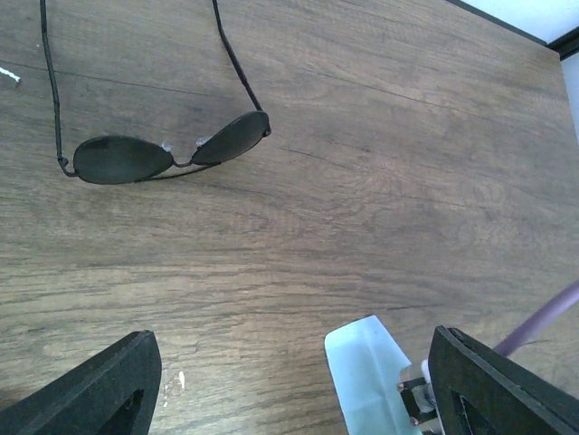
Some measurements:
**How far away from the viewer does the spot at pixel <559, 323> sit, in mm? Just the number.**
446

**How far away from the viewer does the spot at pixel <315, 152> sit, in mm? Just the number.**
331

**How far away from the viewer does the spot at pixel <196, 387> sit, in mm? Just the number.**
245

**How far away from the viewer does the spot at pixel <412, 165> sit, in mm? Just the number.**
386

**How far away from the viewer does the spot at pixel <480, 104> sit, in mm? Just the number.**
467

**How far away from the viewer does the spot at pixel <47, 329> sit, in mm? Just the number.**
214

